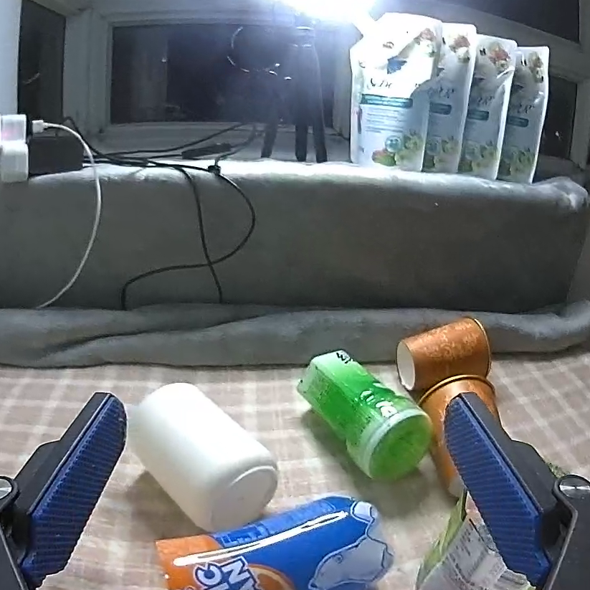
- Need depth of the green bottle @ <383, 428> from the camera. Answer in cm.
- The green bottle @ <383, 428> sits about 30.0cm away.
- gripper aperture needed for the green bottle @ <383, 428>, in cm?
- The green bottle @ <383, 428>: about 5.4cm.
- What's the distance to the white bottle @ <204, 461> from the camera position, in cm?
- The white bottle @ <204, 461> sits about 25.2cm away.
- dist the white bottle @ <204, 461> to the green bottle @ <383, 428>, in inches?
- It's about 5.1in.
